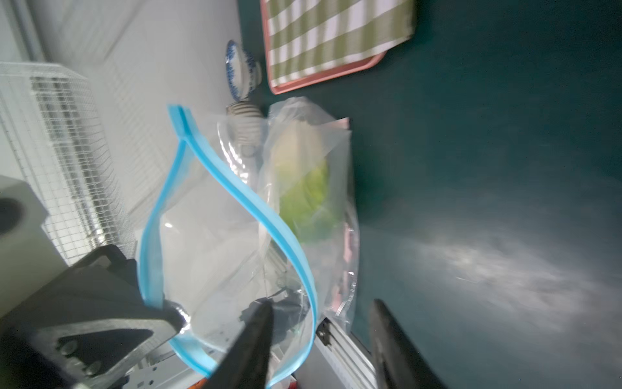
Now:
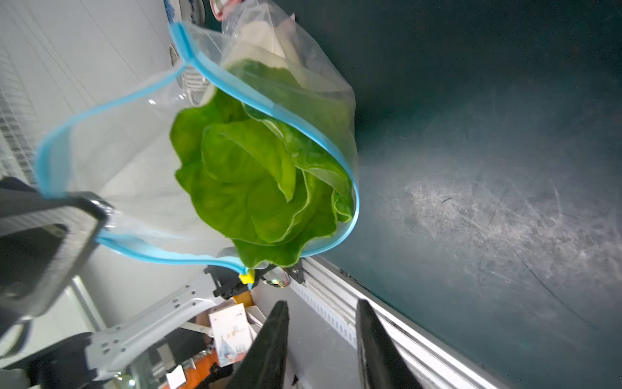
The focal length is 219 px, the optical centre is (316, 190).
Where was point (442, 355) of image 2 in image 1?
out of view
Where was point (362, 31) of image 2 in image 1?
[414, 165]
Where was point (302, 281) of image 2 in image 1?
[328, 344]
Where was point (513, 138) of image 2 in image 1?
[572, 333]
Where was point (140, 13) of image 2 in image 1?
[200, 74]
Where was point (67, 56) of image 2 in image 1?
[138, 114]
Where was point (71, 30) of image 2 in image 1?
[144, 92]
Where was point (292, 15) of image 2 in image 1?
[342, 120]
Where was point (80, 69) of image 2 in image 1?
[147, 124]
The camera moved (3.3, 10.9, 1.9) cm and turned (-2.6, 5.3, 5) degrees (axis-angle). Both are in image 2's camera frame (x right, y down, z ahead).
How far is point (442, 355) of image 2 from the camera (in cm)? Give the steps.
Match in image 1: out of view, so can't triangulate
Depth by eye ≈ 25.5 cm
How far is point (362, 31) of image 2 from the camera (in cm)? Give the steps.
Match in image 1: (414, 165)
Lens distortion: small, but non-square pixels can throw off triangulation
Depth by eye ≈ 22.5 cm
